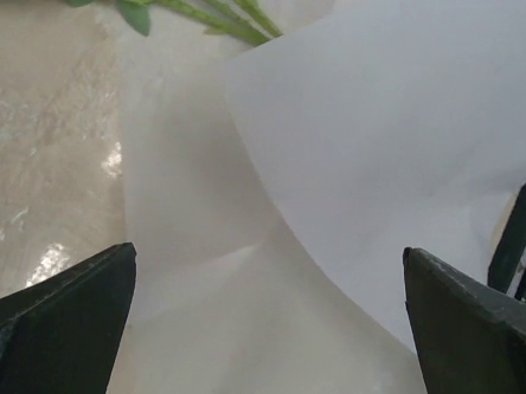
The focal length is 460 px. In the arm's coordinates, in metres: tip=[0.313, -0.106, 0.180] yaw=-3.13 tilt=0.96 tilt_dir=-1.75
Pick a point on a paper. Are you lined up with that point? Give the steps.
Paper: pixel (255, 361)
Spot straight below the gripper: (210, 239)
Error right in the image: about 0.031 m
Error up in the image: about -0.082 m
Image right, in the arm's axes = (cos(yaw), sin(yaw)) = (cos(-3.13), sin(-3.13)) = (-1.000, -0.012)
Image up, in the arm's axes = (-sin(yaw), cos(yaw)) = (0.012, -1.000)
Move = error right * image right + error up * image up = 0.031 * (-1.000, -0.012) + (-0.082) * (0.012, -1.000) = (-0.032, 0.082) m
Target = tip + move = (0.313, -0.106) + (-0.032, 0.082) = (0.281, -0.024) m
Distance to move = sqrt((-0.032)^2 + 0.082^2) = 0.088 m
Lined up (within 0.02 m)? 0.088 >= 0.02, so no
